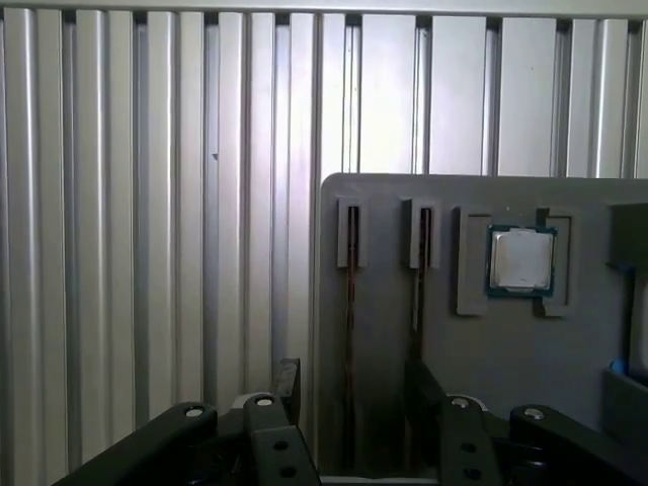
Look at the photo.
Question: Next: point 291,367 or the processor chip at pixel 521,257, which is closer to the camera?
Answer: point 291,367

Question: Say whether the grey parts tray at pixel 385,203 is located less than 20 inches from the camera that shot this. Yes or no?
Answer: yes

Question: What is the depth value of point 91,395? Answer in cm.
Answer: 23.0 centimetres

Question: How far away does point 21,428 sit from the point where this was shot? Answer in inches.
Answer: 9.1 inches

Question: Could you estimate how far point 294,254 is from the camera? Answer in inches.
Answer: 8.9 inches

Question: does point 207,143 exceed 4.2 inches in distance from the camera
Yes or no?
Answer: yes

